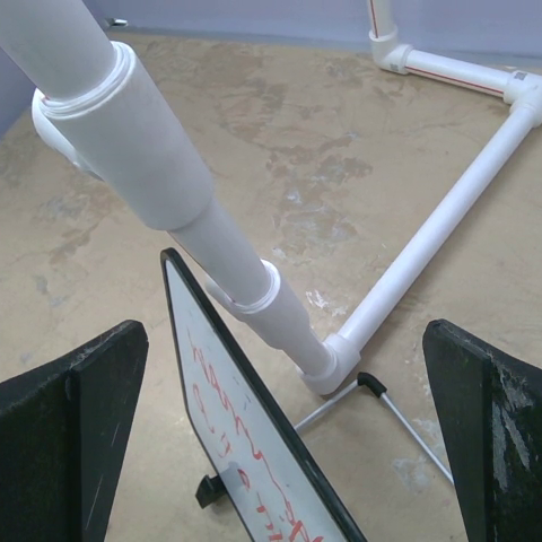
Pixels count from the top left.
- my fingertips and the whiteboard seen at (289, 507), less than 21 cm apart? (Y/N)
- Y
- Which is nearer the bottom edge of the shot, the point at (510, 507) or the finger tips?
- the point at (510, 507)
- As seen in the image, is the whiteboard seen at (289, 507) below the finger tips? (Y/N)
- Y
